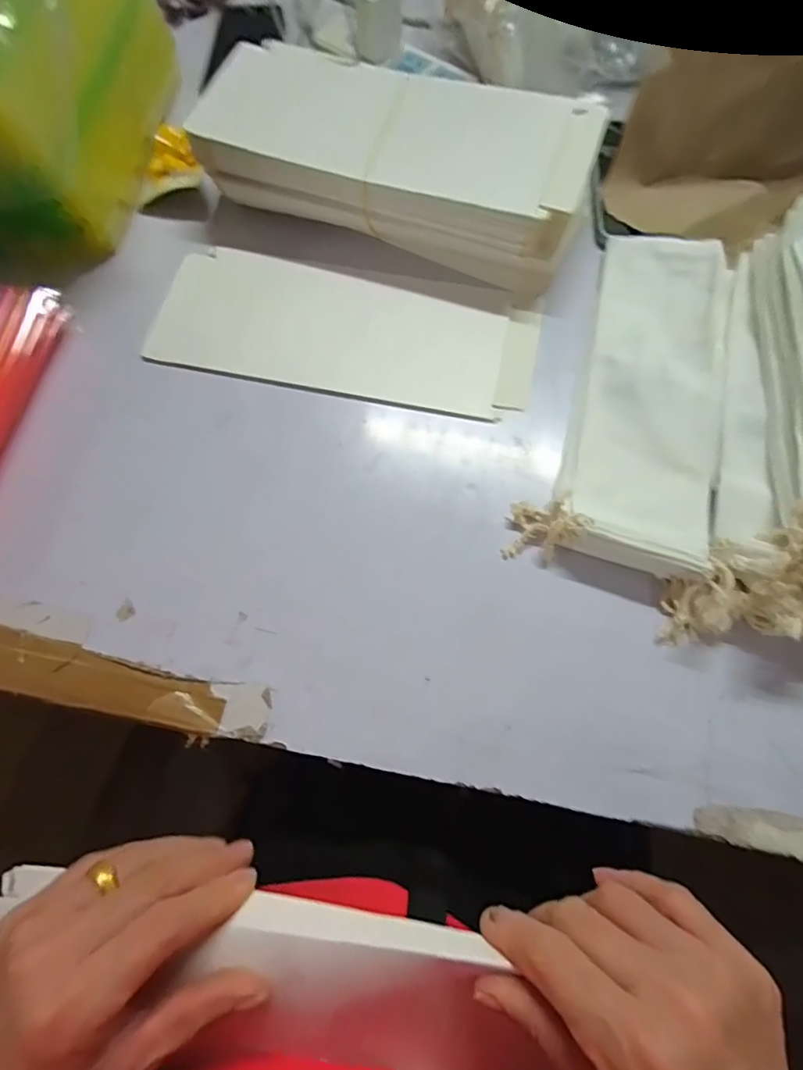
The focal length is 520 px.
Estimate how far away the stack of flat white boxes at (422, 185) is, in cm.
47.5
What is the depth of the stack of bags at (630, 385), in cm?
41.5
